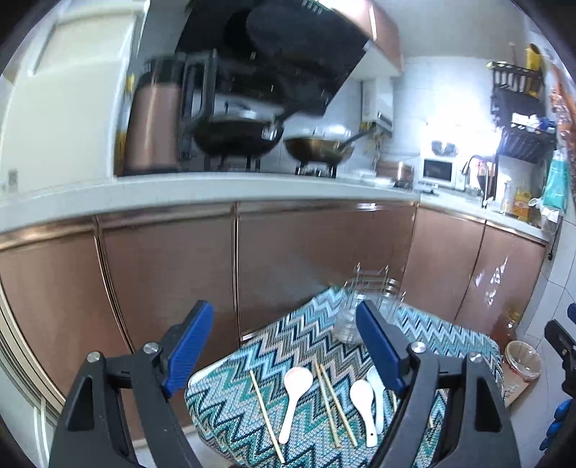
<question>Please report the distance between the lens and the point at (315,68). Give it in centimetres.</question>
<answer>The depth is 81.8 cm.</answer>
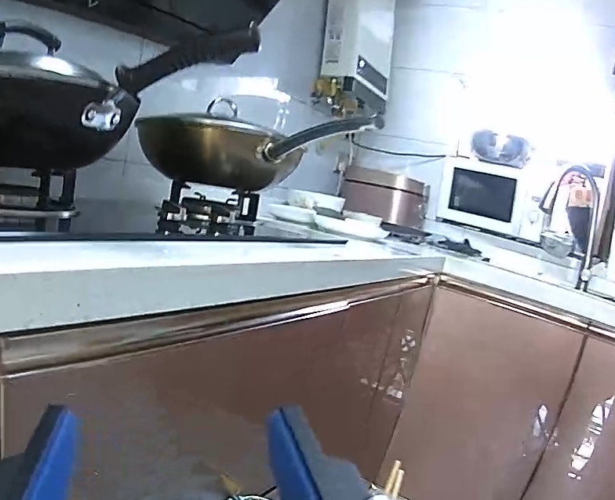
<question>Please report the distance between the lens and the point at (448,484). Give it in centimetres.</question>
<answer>The depth is 125.1 cm.</answer>
